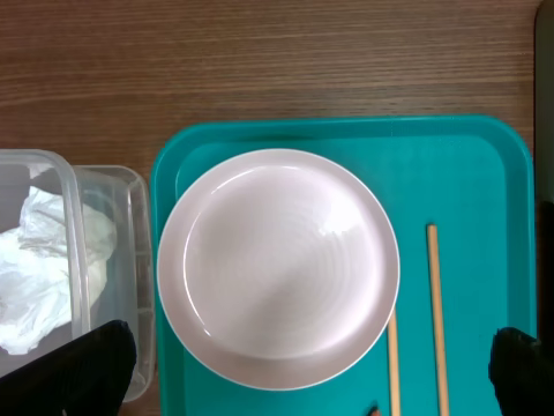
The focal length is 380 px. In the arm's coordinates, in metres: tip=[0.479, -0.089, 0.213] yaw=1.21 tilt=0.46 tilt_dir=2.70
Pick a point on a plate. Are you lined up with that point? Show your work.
Plate: at (278, 267)
Going straight down, the gripper lands at: (302, 250)
Offset right in the image: about -0.019 m
Offset up in the image: about -0.015 m
Image right, in the arm's axes = (cos(yaw), sin(yaw)) = (cos(1.21), sin(1.21)) = (0.353, 0.936)
Image up, in the arm's axes = (-sin(yaw), cos(yaw)) = (-0.936, 0.353)
Move = offset right * image right + offset up * image up = -0.019 * (0.353, 0.936) + (-0.015) * (-0.936, 0.353) = (0.007, -0.023) m
New position = tip + move = (0.479, -0.089) + (0.007, -0.023) = (0.486, -0.112) m
Distance to move = sqrt(0.007^2 + (-0.023)^2) = 0.024 m
Lined up (within 0.02 m)? 0.024 >= 0.02, so no
